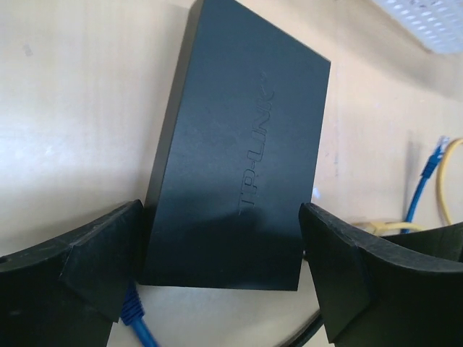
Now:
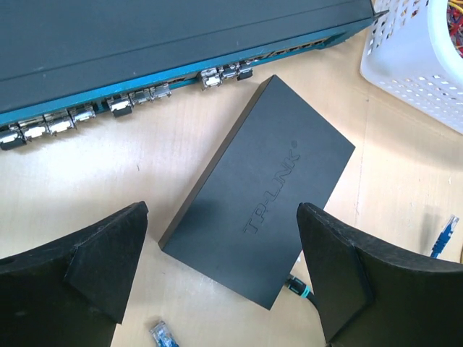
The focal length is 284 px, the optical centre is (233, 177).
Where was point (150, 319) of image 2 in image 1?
hidden
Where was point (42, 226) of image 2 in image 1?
out of view
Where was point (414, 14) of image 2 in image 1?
out of view
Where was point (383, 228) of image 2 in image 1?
[366, 152]
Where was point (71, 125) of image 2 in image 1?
out of view
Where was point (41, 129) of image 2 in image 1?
out of view
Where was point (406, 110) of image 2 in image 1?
[377, 15]
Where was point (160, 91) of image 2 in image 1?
out of view
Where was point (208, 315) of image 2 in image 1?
hidden
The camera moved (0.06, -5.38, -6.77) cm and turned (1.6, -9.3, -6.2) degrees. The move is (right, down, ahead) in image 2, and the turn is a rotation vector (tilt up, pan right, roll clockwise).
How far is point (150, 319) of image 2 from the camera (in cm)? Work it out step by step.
Match in image 1: hidden, so can't triangulate
Depth ~ 21.1 cm
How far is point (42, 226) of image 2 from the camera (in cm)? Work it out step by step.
Match in image 1: out of view, so can't triangulate
Depth ~ 18.6 cm
